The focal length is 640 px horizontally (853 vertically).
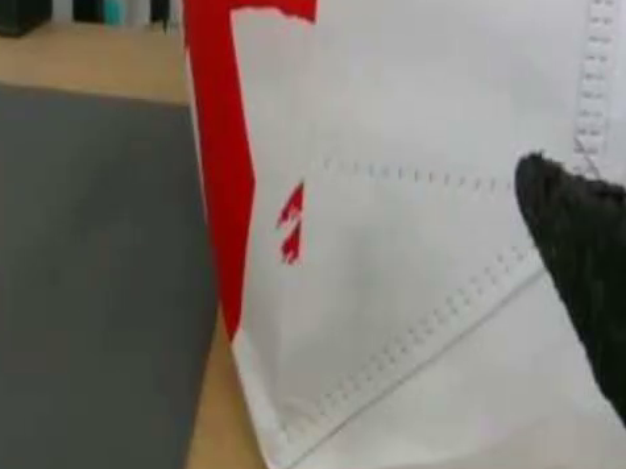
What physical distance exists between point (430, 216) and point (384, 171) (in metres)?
0.02

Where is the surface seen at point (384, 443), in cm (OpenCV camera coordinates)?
(2.5, 5.8, 25.5)

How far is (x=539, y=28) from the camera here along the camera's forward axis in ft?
0.70

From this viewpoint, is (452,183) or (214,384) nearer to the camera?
(452,183)

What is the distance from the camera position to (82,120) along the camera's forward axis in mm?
530

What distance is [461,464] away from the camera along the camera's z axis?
0.26 metres

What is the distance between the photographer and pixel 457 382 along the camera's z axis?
0.25 meters

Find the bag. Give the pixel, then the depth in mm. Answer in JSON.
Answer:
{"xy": [456, 95], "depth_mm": 217}

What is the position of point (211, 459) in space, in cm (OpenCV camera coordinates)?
(-4.2, 6.8, 26.4)

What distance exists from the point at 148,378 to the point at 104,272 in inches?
3.21

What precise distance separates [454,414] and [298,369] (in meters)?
0.06

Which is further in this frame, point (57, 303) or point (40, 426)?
point (57, 303)

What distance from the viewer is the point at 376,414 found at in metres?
0.25

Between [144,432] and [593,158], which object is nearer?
[593,158]

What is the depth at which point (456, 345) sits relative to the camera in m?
0.24

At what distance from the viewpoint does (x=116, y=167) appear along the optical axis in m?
0.46

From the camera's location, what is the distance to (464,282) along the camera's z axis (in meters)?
0.24

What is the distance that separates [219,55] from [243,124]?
0.075 ft
